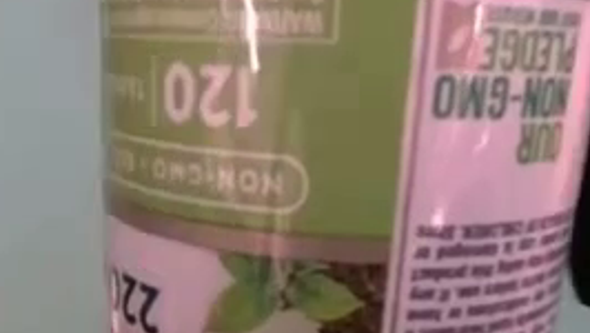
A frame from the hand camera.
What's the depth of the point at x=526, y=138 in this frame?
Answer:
approx. 6.6 cm
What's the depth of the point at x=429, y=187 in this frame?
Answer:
approx. 6.3 cm
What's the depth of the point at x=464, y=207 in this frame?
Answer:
approx. 6.4 cm
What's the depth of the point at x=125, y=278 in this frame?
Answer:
approx. 7.2 cm
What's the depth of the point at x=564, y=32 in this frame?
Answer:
approx. 6.6 cm
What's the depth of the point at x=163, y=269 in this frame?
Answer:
approx. 6.8 cm
